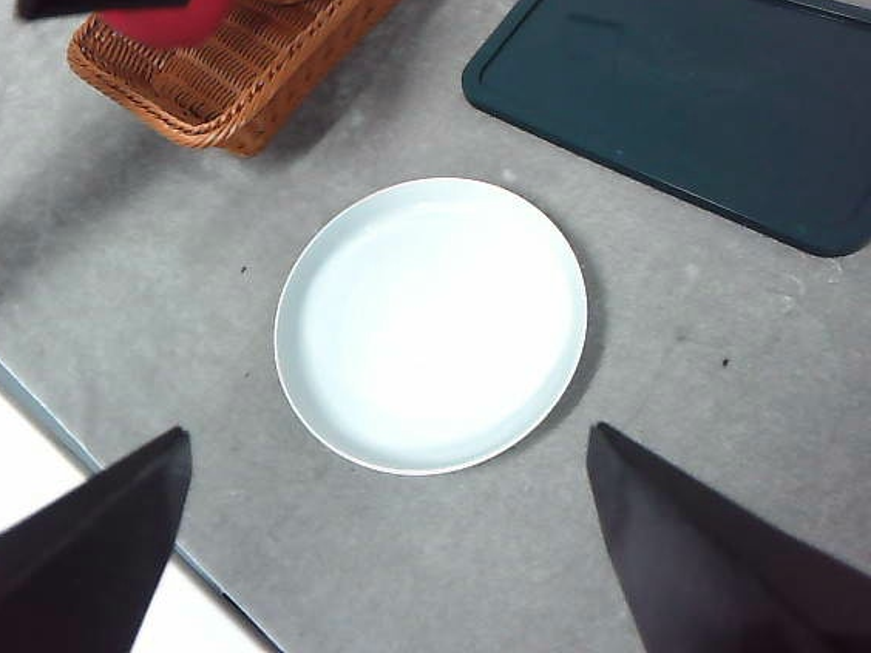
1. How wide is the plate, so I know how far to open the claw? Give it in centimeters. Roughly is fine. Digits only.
18
